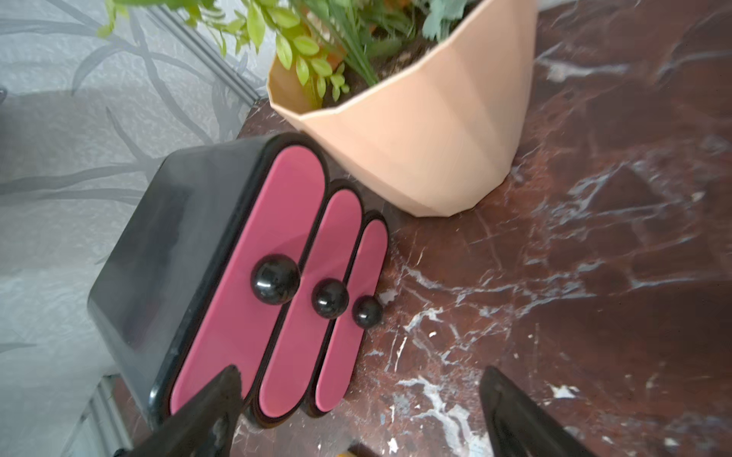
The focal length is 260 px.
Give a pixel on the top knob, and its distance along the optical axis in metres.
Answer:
[275, 280], 0.156 metres

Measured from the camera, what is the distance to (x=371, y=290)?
269 millimetres

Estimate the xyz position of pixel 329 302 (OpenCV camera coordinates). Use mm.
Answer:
(-22, 52, 200)

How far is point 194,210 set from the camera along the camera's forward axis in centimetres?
18.6

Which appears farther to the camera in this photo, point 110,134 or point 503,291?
point 110,134

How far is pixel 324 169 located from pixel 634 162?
0.844 ft

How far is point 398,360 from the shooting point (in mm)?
250

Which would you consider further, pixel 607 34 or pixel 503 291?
pixel 607 34

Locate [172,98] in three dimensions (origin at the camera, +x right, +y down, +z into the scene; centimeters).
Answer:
(-43.3, -29.0, 60.1)

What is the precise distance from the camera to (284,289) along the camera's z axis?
0.520 feet

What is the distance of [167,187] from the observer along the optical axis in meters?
0.234

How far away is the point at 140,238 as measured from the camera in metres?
0.220

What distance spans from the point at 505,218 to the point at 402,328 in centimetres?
14.3

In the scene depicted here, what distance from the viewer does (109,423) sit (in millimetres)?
483

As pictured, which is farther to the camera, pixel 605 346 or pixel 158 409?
pixel 605 346

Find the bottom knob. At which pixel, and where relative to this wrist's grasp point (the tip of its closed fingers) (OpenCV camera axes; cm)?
(366, 311), offset (0.8, 2.0, 14.5)

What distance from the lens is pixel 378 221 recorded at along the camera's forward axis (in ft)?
0.896

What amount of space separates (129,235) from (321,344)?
200 mm

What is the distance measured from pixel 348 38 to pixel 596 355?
10.68 inches
